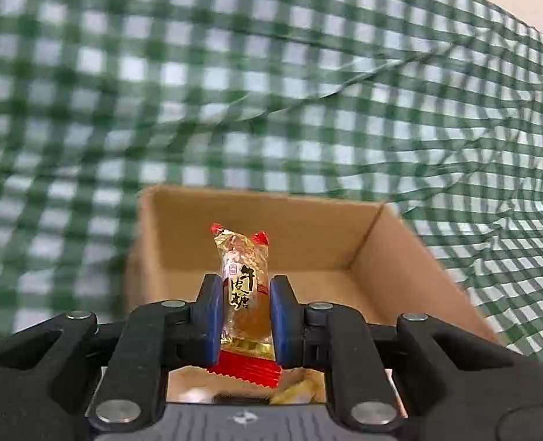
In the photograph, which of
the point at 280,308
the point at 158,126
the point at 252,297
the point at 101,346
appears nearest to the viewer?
the point at 101,346

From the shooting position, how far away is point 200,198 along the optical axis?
1.338 feet

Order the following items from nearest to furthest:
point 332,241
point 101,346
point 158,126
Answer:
point 101,346 → point 332,241 → point 158,126

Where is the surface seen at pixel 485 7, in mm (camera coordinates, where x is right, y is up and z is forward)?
(470, 444, 768)

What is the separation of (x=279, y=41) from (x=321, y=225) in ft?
1.02

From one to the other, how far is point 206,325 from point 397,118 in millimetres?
721

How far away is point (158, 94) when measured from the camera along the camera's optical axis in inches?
22.21

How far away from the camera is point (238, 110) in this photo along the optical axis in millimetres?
609

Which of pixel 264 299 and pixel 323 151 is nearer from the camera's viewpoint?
pixel 264 299

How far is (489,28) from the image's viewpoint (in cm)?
78.0

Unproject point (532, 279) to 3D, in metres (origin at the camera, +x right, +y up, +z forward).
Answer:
(0.503, -0.125, 0.724)

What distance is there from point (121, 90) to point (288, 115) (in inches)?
10.36

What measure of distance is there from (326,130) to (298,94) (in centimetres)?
8.8

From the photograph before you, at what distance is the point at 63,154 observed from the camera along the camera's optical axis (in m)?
0.55

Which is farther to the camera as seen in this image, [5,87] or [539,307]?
[539,307]

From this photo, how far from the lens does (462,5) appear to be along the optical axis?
0.74 metres

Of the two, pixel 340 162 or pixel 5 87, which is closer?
pixel 5 87

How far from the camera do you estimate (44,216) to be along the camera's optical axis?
479 millimetres

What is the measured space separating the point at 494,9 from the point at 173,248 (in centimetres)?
84.8

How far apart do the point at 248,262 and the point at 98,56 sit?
1.553ft

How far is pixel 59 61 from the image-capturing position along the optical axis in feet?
1.58

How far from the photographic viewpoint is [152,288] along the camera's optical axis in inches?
11.33

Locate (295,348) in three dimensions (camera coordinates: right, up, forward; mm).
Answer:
(6, -30, 99)
